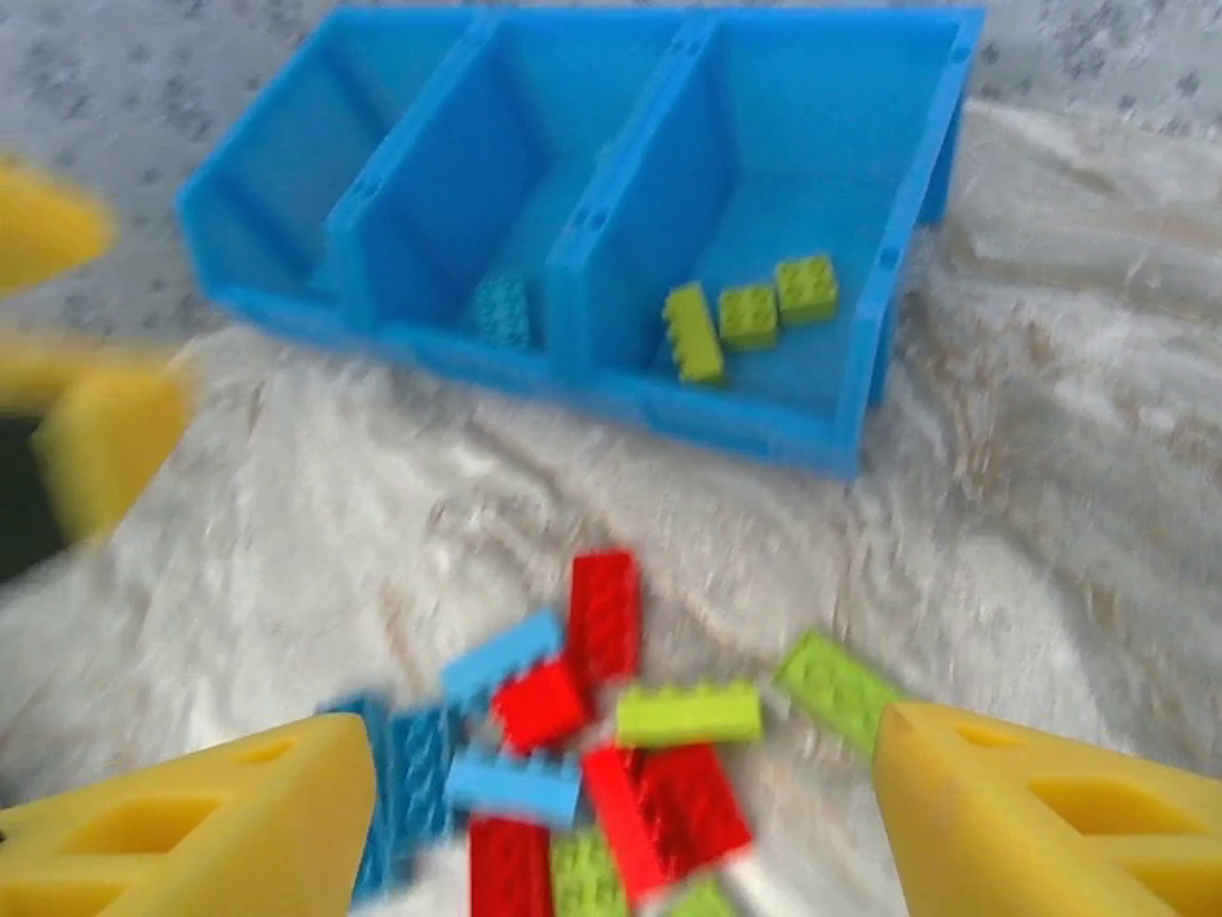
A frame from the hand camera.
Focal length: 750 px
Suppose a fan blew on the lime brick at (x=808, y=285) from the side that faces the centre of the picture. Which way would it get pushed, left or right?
right
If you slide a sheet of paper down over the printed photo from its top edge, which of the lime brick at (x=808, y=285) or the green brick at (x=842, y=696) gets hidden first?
the lime brick
